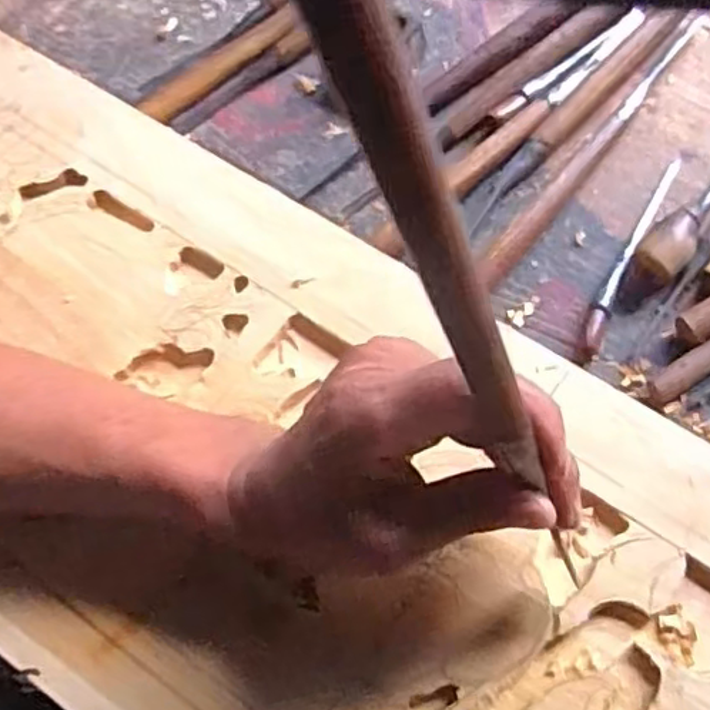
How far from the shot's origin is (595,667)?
0.329 m

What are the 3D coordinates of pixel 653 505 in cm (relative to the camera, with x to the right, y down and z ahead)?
(13.4, 6.8, 34.7)

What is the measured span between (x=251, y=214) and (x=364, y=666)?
0.249m

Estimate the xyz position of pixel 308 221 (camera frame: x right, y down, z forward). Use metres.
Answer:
(-0.021, -0.070, 0.459)

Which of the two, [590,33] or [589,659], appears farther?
[590,33]

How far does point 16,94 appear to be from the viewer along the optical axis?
21.26 inches

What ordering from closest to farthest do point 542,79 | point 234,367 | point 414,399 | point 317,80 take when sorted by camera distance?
point 414,399 → point 234,367 → point 542,79 → point 317,80

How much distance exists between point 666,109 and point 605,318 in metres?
0.164

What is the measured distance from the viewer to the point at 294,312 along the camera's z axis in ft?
1.429

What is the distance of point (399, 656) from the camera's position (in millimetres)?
346

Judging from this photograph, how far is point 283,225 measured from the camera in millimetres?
462

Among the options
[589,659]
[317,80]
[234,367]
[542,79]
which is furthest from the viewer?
[317,80]

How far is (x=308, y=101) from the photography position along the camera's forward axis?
0.576 m

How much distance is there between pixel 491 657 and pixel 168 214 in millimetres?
292

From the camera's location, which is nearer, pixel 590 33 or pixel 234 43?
pixel 590 33

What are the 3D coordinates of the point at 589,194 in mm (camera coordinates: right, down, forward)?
(146, -99, 497)

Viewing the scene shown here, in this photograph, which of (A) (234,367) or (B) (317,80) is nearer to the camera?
(A) (234,367)

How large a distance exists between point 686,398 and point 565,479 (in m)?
0.180

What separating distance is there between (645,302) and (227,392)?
235 mm

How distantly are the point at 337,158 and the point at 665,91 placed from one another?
0.709 feet

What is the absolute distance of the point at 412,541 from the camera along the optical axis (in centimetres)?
28.8

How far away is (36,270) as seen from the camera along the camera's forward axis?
0.479 metres

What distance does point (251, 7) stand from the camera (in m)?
0.614
